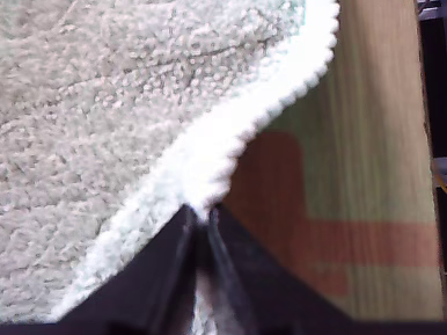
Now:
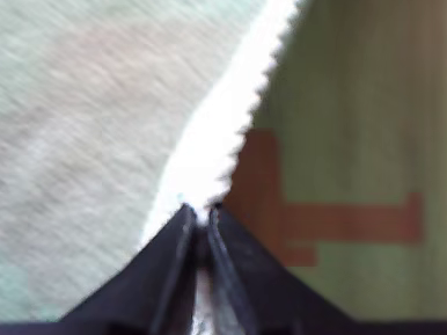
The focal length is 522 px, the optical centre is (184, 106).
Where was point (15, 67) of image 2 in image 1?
out of view
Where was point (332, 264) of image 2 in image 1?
hidden
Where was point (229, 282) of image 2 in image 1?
on the gripper
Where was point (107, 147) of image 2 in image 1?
out of view
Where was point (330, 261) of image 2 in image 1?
hidden
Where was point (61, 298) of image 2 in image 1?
out of view
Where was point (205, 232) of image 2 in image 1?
on the gripper
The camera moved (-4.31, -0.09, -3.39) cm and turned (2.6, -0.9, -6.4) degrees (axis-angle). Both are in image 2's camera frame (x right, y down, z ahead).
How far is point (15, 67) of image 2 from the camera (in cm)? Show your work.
Same point in image 1: out of view, so can't triangulate
Estimated depth ≈ 24.3 cm
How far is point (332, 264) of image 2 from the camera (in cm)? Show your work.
Same point in image 1: hidden, so can't triangulate
Estimated depth ≈ 20.9 cm
